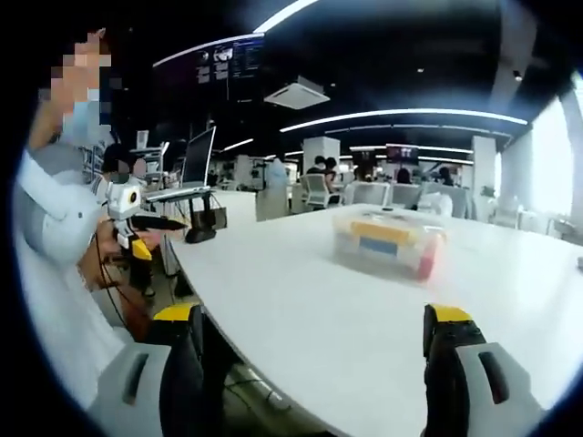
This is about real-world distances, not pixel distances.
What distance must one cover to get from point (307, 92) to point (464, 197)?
3.054 m

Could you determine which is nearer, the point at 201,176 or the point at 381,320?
the point at 381,320

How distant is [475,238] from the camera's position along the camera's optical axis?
0.537 meters

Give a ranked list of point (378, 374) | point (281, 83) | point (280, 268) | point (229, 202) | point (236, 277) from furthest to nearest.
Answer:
point (281, 83)
point (229, 202)
point (280, 268)
point (236, 277)
point (378, 374)

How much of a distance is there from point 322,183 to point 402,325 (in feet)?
9.565

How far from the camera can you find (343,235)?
1.319 ft

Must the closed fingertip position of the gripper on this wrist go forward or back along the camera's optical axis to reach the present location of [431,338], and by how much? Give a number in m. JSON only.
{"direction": "back", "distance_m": 0.052}

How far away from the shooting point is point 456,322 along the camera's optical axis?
2.88 inches

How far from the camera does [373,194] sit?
6.793ft

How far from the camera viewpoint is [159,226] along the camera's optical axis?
348 mm

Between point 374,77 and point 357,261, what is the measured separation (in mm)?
3448

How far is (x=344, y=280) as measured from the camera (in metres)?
0.328

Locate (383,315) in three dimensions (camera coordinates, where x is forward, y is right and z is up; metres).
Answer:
(0.228, 0.099, -0.123)

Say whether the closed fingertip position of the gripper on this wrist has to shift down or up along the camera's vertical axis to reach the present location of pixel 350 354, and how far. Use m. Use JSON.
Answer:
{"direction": "down", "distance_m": 0.081}

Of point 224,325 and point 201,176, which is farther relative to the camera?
point 201,176

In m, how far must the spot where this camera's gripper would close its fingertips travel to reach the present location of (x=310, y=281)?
0.201

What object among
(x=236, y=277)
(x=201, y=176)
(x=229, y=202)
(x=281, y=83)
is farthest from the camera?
(x=281, y=83)

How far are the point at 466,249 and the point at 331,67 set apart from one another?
3.192 m

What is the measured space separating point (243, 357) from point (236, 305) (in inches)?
3.75

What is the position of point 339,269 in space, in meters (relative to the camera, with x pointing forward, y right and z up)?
(0.375, 0.057, -0.089)

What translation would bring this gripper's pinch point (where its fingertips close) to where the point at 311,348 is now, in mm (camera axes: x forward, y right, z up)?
(51, -10, -79)

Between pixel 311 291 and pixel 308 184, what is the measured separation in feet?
10.070

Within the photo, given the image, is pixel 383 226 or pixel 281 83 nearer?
pixel 383 226

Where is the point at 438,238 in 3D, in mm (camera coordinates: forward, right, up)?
(288, 224, -27)

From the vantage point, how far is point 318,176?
3.033 meters

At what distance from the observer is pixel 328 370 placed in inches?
5.79

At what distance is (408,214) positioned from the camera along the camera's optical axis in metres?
1.009
